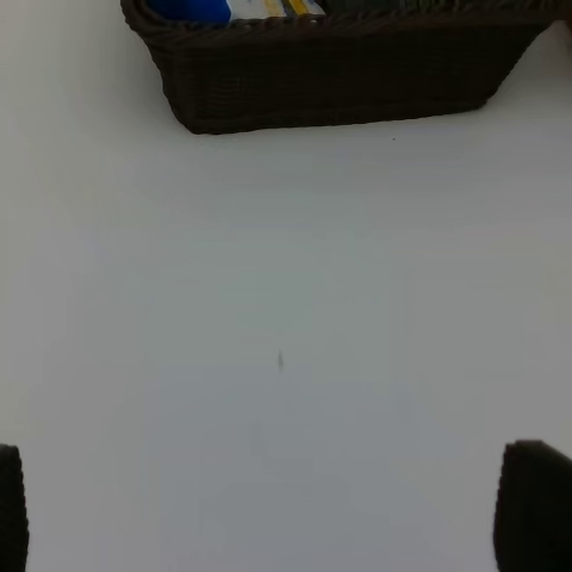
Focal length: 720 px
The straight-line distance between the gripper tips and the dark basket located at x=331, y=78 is 40.2 centimeters.
